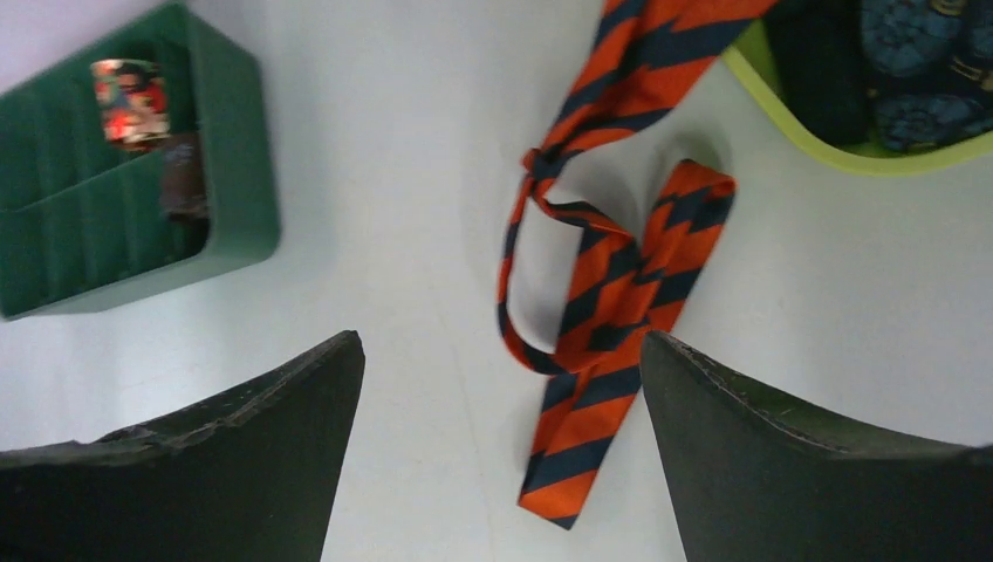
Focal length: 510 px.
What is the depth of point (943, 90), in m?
0.297
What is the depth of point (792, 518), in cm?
7.1
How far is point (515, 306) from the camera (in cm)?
39.7
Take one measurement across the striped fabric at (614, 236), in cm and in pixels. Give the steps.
Actual size: about 13.6 cm
Edge pixels: (520, 188), (695, 277)
Size in pixels = sqrt((695 - 520)^2 + (277 - 188)^2) = 196 px
